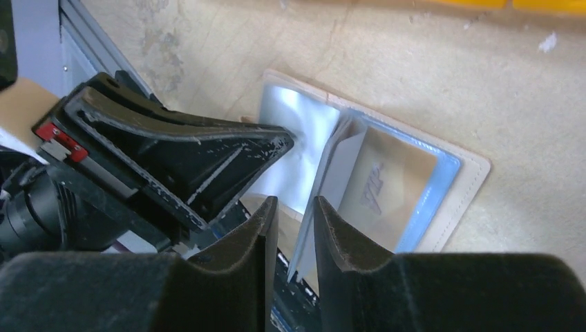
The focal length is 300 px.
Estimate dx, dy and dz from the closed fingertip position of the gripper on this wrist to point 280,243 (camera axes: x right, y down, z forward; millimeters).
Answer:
(-15, 50, 123)

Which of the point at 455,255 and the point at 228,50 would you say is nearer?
the point at 455,255

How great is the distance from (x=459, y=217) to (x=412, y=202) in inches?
1.06

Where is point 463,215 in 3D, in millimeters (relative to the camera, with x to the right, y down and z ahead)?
(91, 24, 165)

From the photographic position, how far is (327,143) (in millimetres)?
209

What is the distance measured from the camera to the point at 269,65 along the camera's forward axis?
0.224 meters

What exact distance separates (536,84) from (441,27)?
1.97 inches

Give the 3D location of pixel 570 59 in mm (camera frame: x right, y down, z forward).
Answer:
(111, -46, 121)

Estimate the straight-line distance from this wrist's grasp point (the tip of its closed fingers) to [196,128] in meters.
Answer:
0.075

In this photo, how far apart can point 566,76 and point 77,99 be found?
21.1 cm

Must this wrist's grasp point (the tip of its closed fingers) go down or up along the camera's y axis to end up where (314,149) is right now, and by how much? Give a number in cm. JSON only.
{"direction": "up", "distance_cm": 3.1}

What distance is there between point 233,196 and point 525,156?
0.531 feet

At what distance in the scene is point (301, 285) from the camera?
0.268 metres

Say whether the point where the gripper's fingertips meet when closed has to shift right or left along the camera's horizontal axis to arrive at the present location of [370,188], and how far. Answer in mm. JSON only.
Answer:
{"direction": "right", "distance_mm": 49}

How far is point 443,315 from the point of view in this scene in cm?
3.0

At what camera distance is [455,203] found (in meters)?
0.166

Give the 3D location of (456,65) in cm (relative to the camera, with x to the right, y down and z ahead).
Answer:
(7.8, -5.2, 14.8)

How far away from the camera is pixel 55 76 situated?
51.2 cm

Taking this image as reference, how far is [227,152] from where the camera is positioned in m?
0.187

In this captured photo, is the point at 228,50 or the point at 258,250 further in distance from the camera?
the point at 228,50

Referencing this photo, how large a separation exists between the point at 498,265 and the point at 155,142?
164 mm

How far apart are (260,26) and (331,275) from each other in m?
0.198

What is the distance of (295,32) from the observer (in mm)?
202

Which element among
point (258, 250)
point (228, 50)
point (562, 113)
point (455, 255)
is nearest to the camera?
point (455, 255)

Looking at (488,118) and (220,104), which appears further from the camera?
(220,104)

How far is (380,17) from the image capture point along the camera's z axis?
0.164 metres

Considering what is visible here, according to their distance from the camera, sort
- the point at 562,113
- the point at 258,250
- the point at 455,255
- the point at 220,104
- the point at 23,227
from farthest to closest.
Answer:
the point at 220,104, the point at 23,227, the point at 562,113, the point at 258,250, the point at 455,255
